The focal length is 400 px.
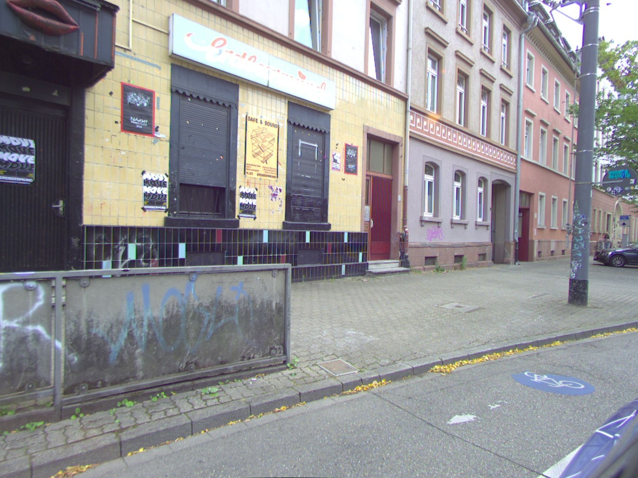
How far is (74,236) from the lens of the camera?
5.54m

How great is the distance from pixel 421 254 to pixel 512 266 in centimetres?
636

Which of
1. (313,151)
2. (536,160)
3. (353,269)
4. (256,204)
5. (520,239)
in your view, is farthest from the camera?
(536,160)

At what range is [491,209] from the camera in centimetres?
1991

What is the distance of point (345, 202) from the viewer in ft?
33.0

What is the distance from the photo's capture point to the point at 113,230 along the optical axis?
5.85 m

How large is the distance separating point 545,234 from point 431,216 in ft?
42.7

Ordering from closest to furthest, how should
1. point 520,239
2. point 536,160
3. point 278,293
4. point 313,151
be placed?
1. point 278,293
2. point 313,151
3. point 520,239
4. point 536,160

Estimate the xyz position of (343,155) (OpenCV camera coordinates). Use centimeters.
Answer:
(61, -202, 996)

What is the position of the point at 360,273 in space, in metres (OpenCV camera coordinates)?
(1.05, 0.87, 10.37)

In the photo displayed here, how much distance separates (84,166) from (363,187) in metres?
8.78

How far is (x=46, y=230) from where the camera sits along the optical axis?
5.44 meters

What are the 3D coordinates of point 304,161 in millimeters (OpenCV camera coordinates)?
(-332, -1710, 9011)

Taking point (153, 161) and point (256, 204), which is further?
point (256, 204)

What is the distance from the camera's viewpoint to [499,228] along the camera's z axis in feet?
64.3

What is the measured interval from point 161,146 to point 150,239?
1518mm

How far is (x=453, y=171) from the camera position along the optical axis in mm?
14441

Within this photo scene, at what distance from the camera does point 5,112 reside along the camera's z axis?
503cm

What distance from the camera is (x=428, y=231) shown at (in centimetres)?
1325

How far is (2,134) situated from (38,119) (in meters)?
0.49

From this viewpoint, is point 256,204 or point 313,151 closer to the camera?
point 256,204

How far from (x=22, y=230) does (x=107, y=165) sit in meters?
1.45

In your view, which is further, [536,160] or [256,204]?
[536,160]
